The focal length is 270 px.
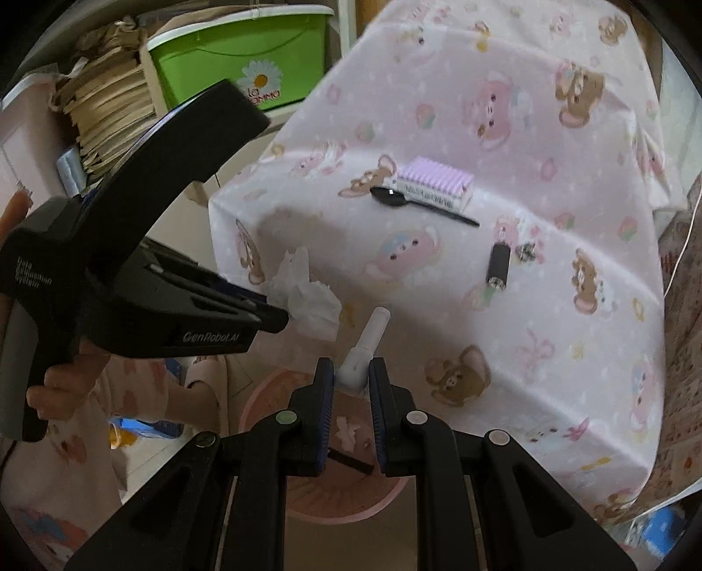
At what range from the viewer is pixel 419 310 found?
0.185m

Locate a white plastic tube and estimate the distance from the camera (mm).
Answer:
(367, 347), 144 mm

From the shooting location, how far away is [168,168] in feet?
0.205

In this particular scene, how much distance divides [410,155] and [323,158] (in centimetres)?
12.2

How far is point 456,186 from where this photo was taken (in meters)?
0.237

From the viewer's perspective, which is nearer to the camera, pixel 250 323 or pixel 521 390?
pixel 250 323

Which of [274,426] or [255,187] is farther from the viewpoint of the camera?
[255,187]

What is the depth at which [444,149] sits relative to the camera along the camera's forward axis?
10.37 inches

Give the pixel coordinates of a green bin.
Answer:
(237, 66)

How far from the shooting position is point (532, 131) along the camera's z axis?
18.8 centimetres

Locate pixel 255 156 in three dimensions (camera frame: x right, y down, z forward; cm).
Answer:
(-21.2, -30.9, 51.6)

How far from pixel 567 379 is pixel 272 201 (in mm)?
326

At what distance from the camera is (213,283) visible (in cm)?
15.8

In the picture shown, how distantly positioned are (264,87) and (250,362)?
656 millimetres

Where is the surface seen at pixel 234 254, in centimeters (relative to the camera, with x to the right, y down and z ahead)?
(-15.4, -5.4, 32.8)

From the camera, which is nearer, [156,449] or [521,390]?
[521,390]

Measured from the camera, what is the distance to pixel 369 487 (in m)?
0.370

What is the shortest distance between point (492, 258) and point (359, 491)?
1.372ft

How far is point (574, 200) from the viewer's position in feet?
0.658
